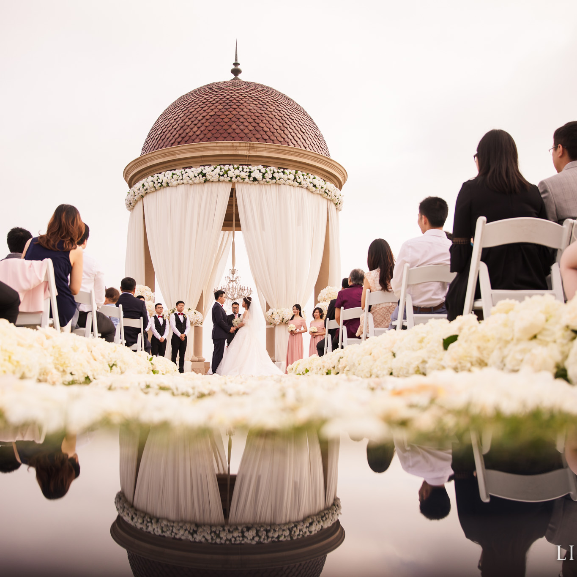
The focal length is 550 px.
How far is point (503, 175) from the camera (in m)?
2.492
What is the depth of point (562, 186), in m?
2.566
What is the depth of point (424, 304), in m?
3.195
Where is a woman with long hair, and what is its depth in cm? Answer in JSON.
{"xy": [496, 206], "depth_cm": 247.0}
